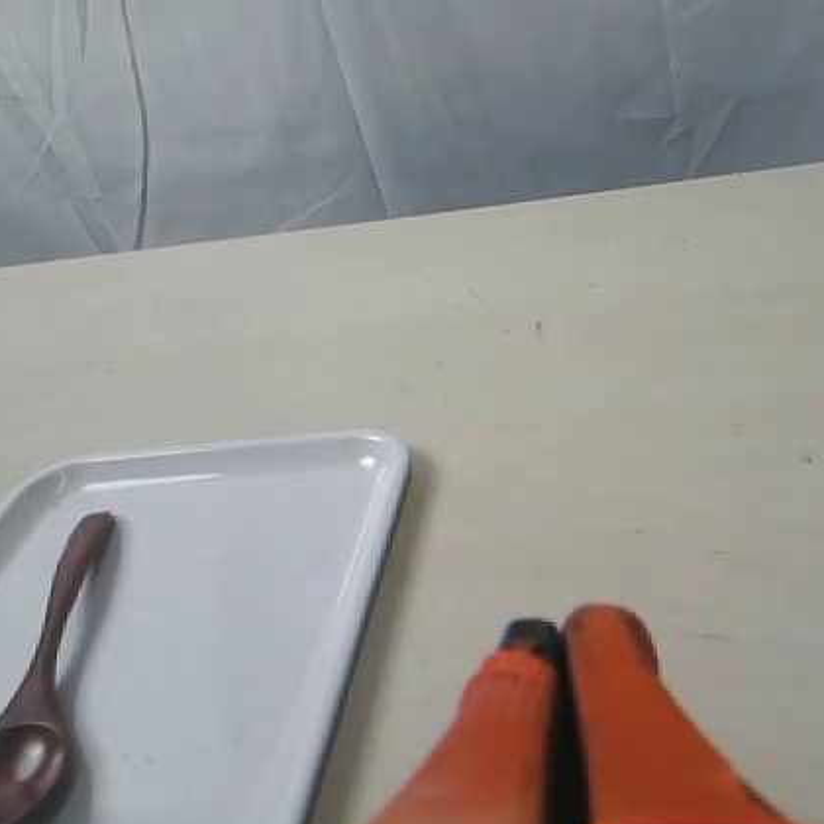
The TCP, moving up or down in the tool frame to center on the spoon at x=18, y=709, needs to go 14 centimetres down.
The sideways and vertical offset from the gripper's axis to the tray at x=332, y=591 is 8 centimetres to the left and 11 centimetres down.
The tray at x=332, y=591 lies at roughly 37 centimetres from the camera.
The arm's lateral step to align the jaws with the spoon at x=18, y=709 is 19 centimetres to the left.
